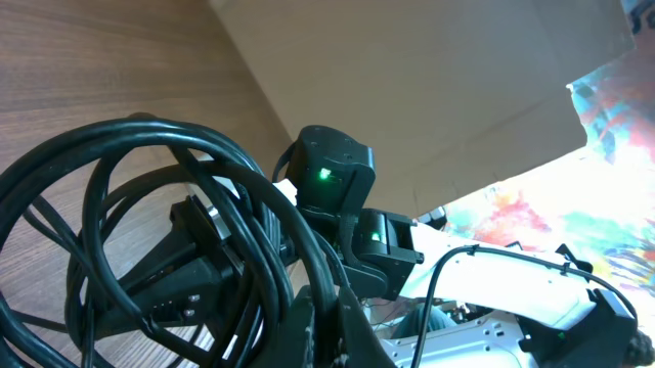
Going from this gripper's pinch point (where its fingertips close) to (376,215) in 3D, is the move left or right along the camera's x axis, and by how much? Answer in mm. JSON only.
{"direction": "right", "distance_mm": 47}

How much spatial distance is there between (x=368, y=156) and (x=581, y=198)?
2521mm

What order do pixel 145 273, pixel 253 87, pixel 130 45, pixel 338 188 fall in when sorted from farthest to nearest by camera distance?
pixel 253 87
pixel 130 45
pixel 338 188
pixel 145 273

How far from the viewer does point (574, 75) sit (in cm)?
73.5

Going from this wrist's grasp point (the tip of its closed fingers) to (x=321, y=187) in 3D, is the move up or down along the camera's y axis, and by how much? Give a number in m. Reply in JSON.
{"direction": "up", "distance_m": 0.032}

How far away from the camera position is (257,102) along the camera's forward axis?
33.93 inches

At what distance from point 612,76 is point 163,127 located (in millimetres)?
2638

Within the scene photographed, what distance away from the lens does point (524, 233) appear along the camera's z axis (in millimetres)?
2316

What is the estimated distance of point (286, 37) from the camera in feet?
2.83

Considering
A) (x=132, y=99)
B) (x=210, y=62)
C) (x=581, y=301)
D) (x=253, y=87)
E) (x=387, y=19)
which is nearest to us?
(x=581, y=301)

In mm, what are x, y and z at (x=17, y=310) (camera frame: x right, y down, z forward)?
(-273, 110, 289)

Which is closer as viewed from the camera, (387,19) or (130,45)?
(130,45)

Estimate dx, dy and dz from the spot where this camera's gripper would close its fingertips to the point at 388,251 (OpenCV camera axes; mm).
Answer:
(54, 25, 195)

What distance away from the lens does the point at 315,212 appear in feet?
0.90

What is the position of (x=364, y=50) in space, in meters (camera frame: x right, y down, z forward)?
(0.092, -0.336, 0.829)

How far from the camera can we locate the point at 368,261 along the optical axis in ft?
0.94

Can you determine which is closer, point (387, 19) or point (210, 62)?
point (210, 62)

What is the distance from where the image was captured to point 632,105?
1978 mm

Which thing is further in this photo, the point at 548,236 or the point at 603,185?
the point at 548,236

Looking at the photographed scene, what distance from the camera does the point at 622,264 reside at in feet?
7.25

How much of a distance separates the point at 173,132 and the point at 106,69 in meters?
0.49

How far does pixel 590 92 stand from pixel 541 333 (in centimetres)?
228.5

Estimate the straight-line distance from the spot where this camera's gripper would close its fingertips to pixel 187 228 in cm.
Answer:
16.4

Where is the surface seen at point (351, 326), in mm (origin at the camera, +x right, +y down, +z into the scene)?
(5, 29, 68)

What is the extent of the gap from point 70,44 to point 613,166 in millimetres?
2714

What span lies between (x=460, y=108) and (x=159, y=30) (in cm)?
68.3

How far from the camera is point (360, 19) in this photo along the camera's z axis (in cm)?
80.9
